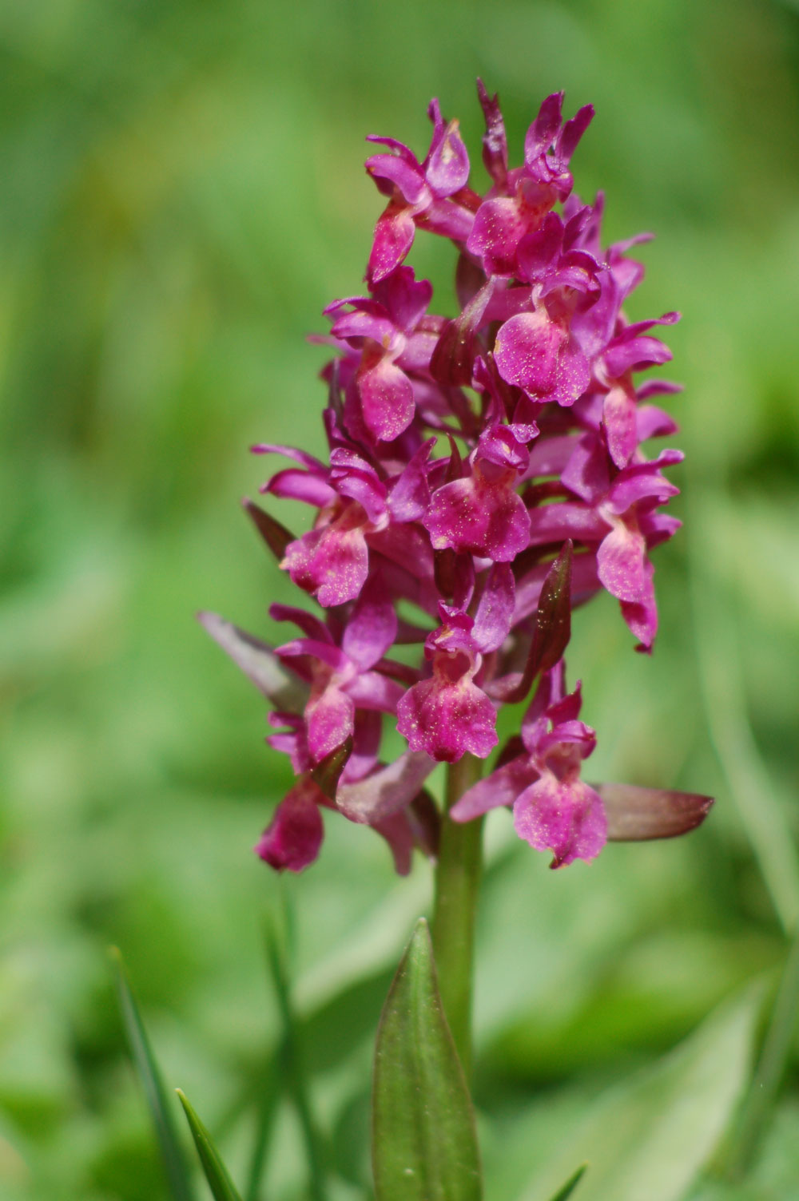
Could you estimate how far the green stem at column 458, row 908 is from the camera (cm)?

Approx. 16.6 cm

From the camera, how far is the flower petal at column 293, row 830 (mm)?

Approx. 164 mm

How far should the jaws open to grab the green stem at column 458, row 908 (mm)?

Approx. 4 mm

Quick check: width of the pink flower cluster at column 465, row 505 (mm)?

Approx. 37 mm

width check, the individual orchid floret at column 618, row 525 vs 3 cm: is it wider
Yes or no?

No

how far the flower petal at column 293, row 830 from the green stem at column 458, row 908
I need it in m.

Approx. 0.018 m

